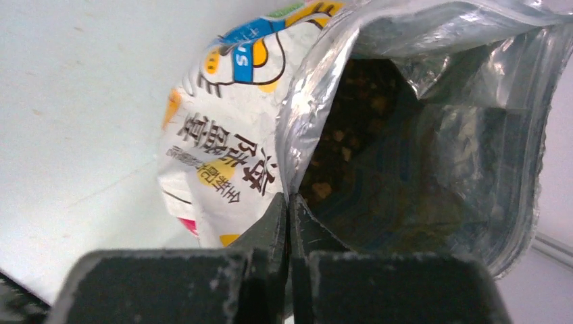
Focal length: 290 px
The straight-line distance between the gripper tips and the bag near (478, 52) is 15.0 cm.
